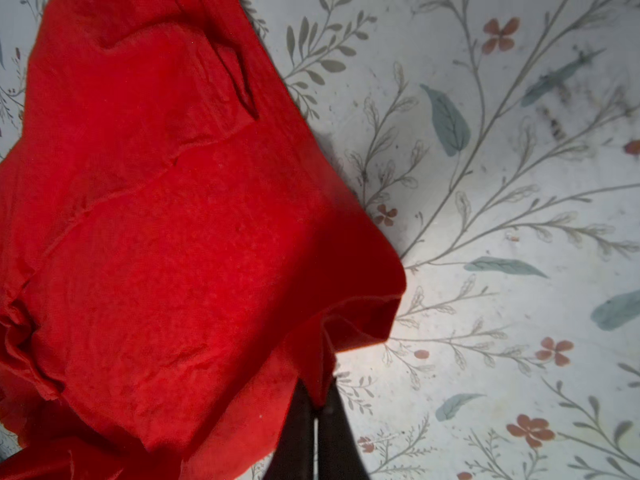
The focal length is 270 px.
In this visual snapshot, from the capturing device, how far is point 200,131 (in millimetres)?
168

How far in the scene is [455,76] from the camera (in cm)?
12.3

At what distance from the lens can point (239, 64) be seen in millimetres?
155

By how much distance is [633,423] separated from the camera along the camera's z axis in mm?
129

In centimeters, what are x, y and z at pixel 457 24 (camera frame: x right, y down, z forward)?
(6.1, -9.0, 11.8)

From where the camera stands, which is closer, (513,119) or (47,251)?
(513,119)

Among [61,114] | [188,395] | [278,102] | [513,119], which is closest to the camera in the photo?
[513,119]

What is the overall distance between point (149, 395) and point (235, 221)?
20.7 cm

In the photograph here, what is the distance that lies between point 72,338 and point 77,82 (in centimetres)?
25.0

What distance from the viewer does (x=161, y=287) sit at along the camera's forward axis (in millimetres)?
226

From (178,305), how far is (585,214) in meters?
0.263

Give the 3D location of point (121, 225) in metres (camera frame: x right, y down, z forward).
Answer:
(-0.168, -0.012, 0.227)

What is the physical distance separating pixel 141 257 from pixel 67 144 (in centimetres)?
10.3

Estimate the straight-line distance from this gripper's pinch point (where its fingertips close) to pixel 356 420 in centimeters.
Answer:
11.7

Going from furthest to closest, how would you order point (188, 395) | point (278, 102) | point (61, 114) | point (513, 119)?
point (188, 395) > point (61, 114) > point (278, 102) > point (513, 119)

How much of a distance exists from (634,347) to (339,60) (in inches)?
7.39

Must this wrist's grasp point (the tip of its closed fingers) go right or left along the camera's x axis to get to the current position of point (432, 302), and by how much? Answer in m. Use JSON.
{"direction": "right", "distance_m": 0.064}

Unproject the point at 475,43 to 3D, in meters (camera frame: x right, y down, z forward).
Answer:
(0.069, -0.082, 0.117)

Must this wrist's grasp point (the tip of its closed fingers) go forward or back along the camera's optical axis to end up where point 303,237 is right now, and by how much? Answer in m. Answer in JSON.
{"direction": "forward", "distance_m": 0.073}

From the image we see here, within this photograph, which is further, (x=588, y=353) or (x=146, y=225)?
(x=146, y=225)

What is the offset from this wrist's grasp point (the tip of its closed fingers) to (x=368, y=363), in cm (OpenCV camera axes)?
(3.2, 2.5, 7.9)

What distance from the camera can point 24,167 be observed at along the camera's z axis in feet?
0.754

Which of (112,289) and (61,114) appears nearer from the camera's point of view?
(61,114)

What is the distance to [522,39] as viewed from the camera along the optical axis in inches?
4.39

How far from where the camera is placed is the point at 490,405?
152mm

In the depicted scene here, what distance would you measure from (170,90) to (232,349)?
0.178m

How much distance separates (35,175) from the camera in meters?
0.231
